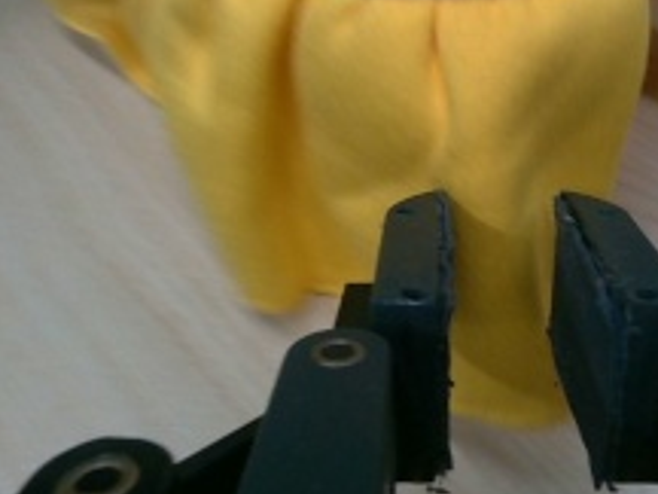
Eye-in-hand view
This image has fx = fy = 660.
Q: How much distance separates the camera from the spot at pixel (647, 99)?
A: 15.1 centimeters.
Q: What distance is the spot at pixel (318, 230) from the camera at?
A: 14.3 centimeters.
Q: How far away from the viewer does the spot at pixel (236, 352) sit?
A: 16.1 centimeters.
Q: Is the spot at pixel (99, 150) nearer the camera than the spot at pixel (226, 461), or is it the reverse?
A: The spot at pixel (226, 461).
Q: So how far is the spot at pixel (226, 461) from the spot at pixel (647, 99)?
A: 13.3 centimeters.
Q: Estimate how far the spot at pixel (236, 352) lies from the spot at pixel (607, 117) in the physical scene.
A: 9.9 centimeters.
